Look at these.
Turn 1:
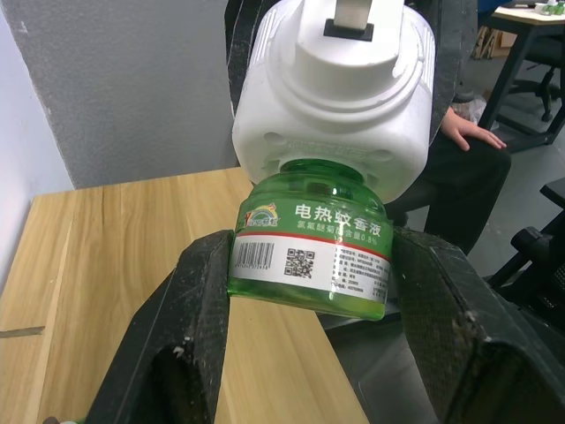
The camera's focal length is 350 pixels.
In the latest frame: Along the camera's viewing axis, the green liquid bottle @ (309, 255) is 8 cm out.
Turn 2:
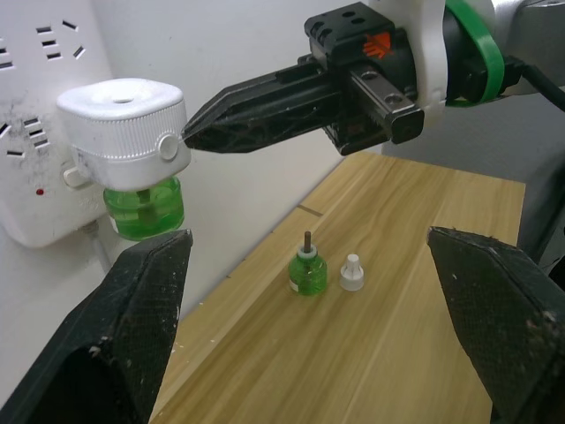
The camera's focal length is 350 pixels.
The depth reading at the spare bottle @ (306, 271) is 40 cm.
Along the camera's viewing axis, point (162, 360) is 8 cm out.
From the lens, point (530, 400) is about 6 cm away.
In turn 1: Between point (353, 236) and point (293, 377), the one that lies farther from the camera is point (293, 377).
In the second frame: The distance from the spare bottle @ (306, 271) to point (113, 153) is 27 cm.
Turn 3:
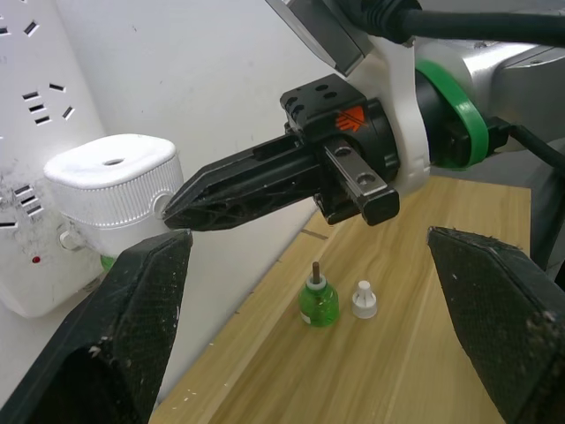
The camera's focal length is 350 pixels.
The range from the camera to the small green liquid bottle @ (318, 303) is 38 cm.
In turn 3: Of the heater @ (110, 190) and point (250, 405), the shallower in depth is the heater @ (110, 190).
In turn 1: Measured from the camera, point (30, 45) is 53 cm away.
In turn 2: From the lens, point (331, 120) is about 16 cm away.
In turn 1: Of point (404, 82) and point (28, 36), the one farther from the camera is point (28, 36).
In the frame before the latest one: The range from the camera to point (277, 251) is 48 cm.
